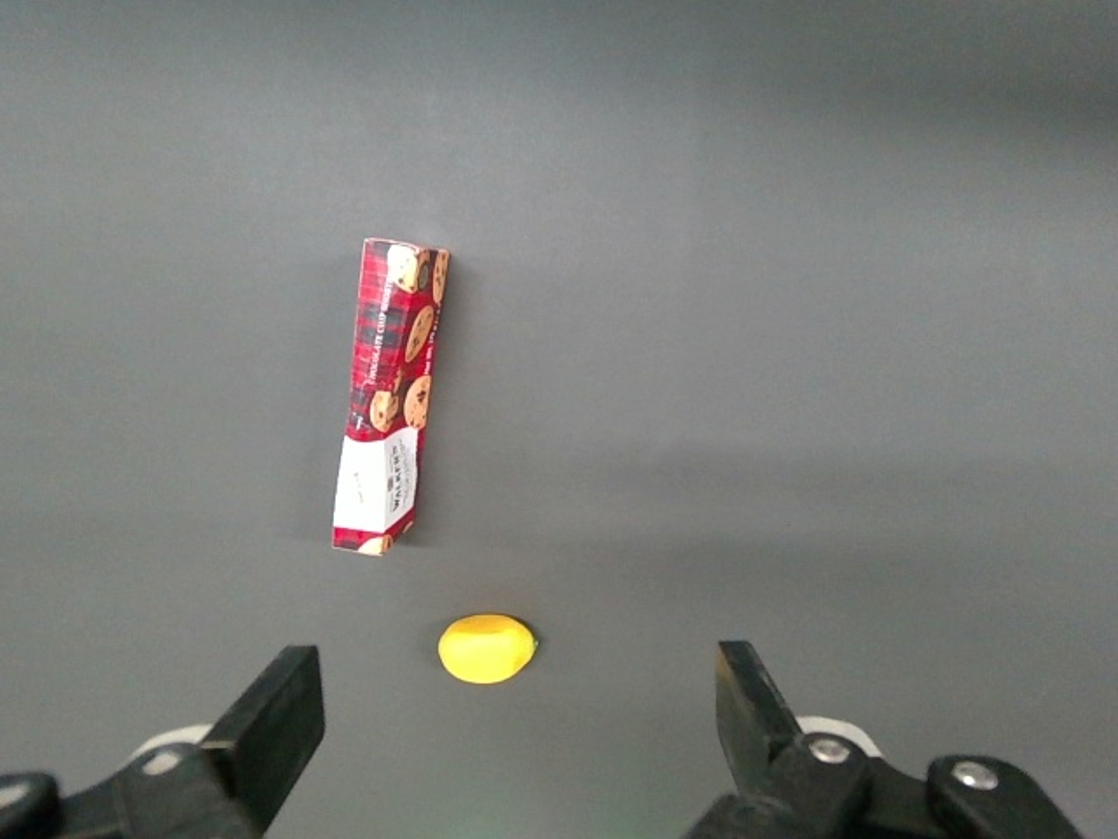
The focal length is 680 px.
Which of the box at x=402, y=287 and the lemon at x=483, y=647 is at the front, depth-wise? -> The box
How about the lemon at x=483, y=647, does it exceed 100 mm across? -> No
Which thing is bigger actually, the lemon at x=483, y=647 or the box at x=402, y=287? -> The box
